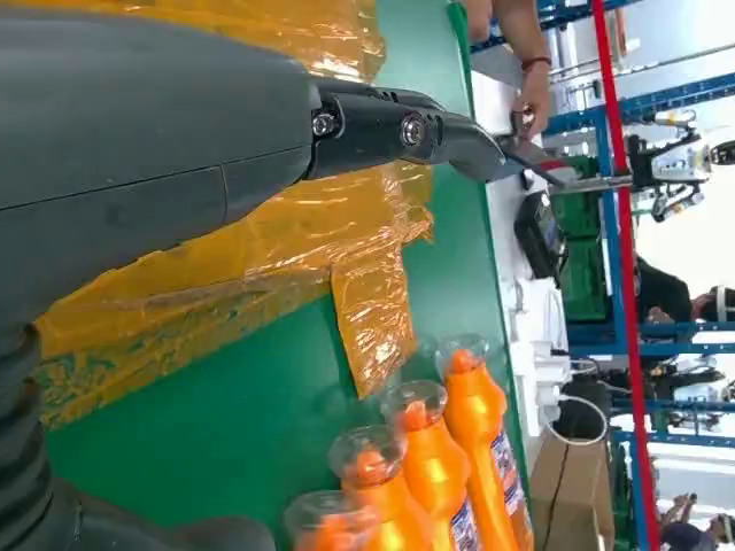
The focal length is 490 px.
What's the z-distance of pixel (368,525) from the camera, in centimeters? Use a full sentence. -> Measured from the camera, pixel (368,525) is 36.1 centimeters away.
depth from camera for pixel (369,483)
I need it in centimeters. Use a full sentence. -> The estimated depth of pixel (369,483) from the camera is 38.0 centimeters.
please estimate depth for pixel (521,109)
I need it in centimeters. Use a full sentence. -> Pixel (521,109) sits 98.3 centimeters from the camera.
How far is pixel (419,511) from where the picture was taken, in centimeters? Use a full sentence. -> Along the camera's viewing axis, pixel (419,511) is 41.7 centimeters out.
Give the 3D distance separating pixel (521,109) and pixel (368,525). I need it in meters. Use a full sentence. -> The straight-line distance between pixel (521,109) and pixel (368,525) is 0.867 meters.
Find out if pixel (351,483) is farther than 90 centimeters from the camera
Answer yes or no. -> No
